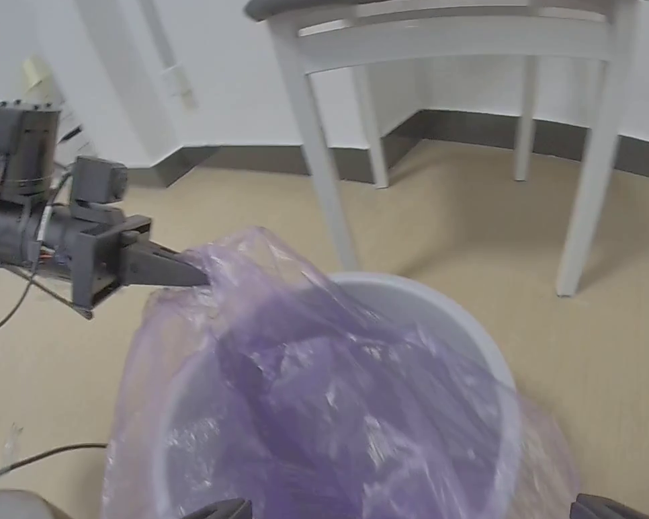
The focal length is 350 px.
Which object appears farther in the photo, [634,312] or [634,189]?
[634,189]

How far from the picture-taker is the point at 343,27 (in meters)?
0.323

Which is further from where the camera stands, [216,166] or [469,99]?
[216,166]

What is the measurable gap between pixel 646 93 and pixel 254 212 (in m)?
0.985

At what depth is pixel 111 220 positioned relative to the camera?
252 millimetres

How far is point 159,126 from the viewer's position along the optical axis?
1200mm

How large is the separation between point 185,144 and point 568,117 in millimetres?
1215

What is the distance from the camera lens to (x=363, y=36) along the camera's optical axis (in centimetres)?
31.9

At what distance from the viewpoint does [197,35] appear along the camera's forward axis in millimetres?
902

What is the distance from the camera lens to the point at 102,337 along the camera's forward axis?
736 millimetres

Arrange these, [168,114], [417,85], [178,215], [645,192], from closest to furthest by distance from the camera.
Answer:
[645,192] → [417,85] → [178,215] → [168,114]

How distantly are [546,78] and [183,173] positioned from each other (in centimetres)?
120.3

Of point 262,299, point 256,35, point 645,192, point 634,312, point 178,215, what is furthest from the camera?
point 178,215

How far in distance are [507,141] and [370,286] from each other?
2.650ft

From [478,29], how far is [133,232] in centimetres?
34.3

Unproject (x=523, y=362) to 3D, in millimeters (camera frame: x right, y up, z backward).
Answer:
(266, -133, -401)

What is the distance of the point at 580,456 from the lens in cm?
28.2

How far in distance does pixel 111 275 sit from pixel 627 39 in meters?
0.490

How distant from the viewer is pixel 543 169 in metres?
0.741

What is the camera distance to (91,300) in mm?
221

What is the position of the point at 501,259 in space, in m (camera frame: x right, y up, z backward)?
(0.305, 0.009, -0.557)

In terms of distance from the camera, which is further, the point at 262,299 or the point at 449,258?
the point at 449,258

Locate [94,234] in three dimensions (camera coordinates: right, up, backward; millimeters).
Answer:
(-165, 23, -237)
